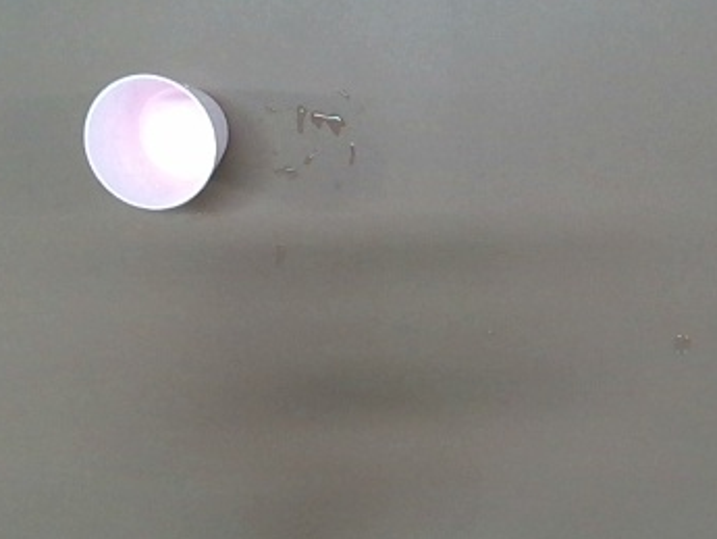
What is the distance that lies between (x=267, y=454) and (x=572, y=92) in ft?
1.131

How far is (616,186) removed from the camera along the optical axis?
55.0 cm

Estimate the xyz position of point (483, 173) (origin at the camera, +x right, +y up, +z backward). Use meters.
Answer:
(0.086, 0.065, -0.553)

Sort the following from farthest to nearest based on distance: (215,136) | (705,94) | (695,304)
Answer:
(695,304), (705,94), (215,136)

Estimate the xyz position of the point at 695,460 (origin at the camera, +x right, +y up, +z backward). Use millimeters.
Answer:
(261, -148, -599)

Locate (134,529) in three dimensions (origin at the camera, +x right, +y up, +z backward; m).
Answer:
(-0.178, -0.207, -0.638)

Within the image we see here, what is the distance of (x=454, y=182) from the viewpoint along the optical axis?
556 mm

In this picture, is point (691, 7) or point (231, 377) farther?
point (231, 377)

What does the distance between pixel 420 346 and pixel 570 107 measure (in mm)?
197

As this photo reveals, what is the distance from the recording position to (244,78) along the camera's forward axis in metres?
0.547

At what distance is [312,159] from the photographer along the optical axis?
0.558 meters

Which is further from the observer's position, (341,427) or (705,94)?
(341,427)

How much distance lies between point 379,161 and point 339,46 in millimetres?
78

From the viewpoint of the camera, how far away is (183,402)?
0.608 metres

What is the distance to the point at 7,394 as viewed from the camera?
61.3cm

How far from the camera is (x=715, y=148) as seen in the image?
54.0cm

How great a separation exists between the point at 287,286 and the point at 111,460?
0.654 feet

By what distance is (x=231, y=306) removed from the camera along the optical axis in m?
0.587

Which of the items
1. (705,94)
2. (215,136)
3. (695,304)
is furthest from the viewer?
(695,304)

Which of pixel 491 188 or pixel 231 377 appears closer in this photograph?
pixel 491 188

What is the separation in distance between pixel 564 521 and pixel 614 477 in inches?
2.10

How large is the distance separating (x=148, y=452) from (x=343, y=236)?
228 mm

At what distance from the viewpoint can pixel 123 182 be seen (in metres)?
0.497
